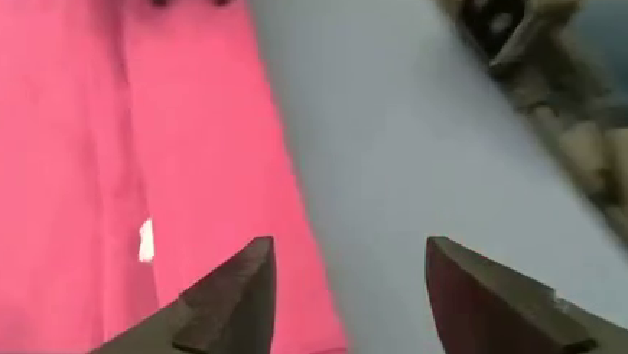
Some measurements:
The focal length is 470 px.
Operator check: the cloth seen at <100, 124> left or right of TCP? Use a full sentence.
Horizontally, the cloth seen at <100, 124> is offset from the gripper to the left.

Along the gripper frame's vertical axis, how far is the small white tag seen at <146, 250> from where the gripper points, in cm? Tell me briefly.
You'd move 3.5 centimetres down.

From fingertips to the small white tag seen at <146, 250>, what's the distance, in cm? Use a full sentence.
The separation between the fingertips and the small white tag seen at <146, 250> measures 11.2 centimetres.

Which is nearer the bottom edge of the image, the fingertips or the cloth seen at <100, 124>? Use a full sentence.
The fingertips are closer to the bottom edge than the cloth seen at <100, 124>.

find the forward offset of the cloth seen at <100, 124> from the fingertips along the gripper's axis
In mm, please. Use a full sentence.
Measured along the approach axis, the fingertips are short of the cloth seen at <100, 124> by 118 millimetres.

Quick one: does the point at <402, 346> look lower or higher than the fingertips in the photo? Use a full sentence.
The point at <402, 346> is lower in the photo.

